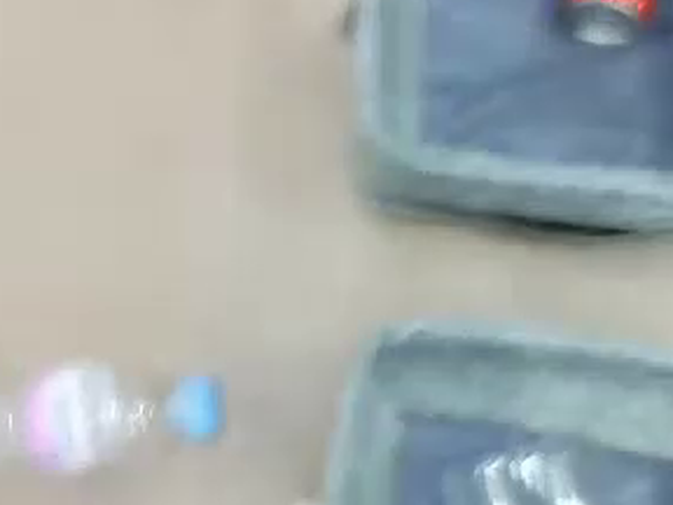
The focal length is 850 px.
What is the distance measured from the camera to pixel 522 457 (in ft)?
1.40

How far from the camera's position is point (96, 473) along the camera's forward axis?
17.19 inches

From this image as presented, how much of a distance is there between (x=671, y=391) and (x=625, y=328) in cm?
6.9

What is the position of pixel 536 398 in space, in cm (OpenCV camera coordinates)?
(10.1, 7.2, 41.4)

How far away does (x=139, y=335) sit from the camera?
45.5 cm

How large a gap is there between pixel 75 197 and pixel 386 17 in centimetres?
21.2

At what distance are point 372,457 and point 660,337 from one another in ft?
0.59

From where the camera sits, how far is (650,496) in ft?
1.38

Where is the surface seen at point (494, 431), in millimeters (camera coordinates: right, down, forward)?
(83, 92, 429)

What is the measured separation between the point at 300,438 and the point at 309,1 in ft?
0.85

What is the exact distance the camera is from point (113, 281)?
0.46 meters

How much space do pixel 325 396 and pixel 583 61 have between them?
0.25m

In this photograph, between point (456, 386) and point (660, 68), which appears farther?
point (660, 68)

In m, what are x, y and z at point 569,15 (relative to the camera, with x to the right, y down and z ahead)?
(0.141, -0.147, 0.492)

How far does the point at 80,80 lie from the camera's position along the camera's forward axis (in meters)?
0.49

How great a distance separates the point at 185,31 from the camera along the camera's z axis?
49.8cm

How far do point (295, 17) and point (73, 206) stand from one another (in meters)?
0.17

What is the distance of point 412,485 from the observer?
42.7 cm

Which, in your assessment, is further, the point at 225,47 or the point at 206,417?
the point at 225,47

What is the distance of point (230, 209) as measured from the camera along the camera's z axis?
47.2cm

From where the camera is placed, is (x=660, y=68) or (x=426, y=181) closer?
(x=426, y=181)
